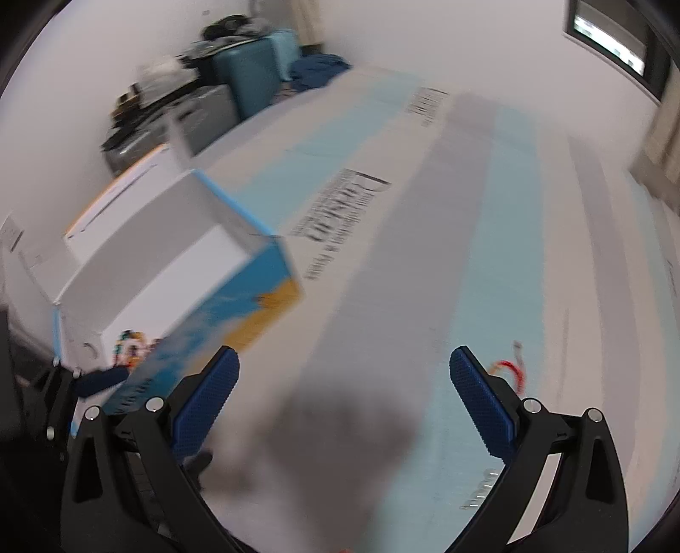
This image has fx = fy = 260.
(1) What is the Euclidean distance between point x=500, y=143 and point x=499, y=246? [inches]
Solution: 16.4 in
(2) Point x=499, y=246 or point x=342, y=132: which one is farther away from the camera?
Solution: point x=342, y=132
(3) Of point x=463, y=460 and point x=415, y=88, which is a longer way from the camera?
Solution: point x=415, y=88
